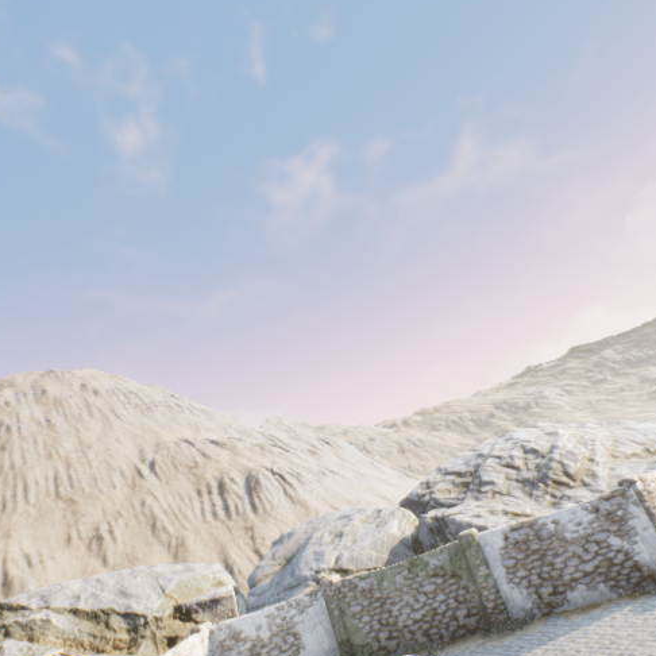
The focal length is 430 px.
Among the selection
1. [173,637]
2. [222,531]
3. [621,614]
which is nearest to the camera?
[621,614]

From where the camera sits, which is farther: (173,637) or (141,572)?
(141,572)

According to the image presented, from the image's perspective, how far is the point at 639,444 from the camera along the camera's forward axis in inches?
934

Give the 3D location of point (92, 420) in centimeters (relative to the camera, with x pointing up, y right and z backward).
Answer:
(-1460, -3568, -6739)

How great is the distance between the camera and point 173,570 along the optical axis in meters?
23.3

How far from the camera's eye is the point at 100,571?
37729 mm

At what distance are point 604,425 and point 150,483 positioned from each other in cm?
4800

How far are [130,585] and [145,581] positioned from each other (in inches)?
26.2

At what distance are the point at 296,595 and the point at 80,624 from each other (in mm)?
9728

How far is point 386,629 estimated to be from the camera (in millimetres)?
16013

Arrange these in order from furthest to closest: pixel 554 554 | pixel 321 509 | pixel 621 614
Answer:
pixel 321 509 > pixel 554 554 > pixel 621 614

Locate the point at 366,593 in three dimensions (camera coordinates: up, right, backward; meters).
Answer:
(-10.76, 1.58, -16.71)

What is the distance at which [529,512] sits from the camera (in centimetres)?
1833

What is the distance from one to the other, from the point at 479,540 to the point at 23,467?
56.7 m

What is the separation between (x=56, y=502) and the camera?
4739cm

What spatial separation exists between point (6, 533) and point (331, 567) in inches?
1559

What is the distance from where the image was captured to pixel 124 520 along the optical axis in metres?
44.9

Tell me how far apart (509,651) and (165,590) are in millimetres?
16228

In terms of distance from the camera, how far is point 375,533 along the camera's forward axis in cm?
2047

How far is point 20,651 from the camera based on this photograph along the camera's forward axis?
17542 mm

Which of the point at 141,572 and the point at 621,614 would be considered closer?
the point at 621,614

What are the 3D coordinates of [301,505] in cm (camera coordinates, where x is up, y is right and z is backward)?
(-1975, -276, -4651)

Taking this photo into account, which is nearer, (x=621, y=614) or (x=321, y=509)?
(x=621, y=614)
